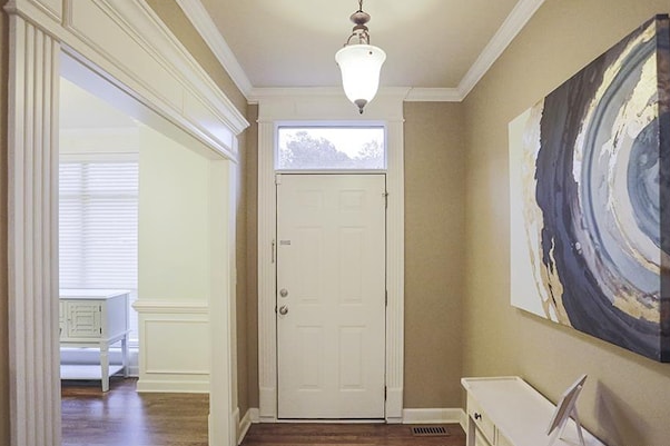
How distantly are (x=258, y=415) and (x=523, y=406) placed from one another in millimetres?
2173

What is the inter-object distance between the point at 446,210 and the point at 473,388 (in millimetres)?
1550

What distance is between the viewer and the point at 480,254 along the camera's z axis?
2763mm

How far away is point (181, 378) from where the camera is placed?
3.72 metres

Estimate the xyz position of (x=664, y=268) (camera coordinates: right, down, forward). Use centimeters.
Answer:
(94, 13, 109)

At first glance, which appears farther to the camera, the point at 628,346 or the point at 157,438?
the point at 157,438

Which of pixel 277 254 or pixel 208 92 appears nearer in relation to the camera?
pixel 208 92

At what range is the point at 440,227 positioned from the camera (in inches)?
124

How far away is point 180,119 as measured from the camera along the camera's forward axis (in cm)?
190

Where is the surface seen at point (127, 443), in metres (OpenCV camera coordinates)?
(-1.53, 1.63, 2.81)

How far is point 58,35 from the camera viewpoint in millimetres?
1082

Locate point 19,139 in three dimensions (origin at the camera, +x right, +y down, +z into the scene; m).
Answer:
(-0.79, -0.21, 0.97)

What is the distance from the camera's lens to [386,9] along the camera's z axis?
2.06 meters

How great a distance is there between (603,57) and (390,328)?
2.35 meters

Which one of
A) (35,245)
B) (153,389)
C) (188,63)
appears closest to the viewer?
(35,245)

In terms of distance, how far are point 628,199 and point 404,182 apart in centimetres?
199

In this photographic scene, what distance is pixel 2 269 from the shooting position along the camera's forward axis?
941 millimetres

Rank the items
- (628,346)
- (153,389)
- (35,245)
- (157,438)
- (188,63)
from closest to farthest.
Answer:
(35,245), (628,346), (188,63), (157,438), (153,389)

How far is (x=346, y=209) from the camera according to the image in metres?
3.17

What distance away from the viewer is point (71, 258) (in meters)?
4.25

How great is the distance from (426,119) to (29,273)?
113 inches

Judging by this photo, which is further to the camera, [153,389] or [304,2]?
[153,389]

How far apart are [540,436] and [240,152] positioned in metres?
2.58
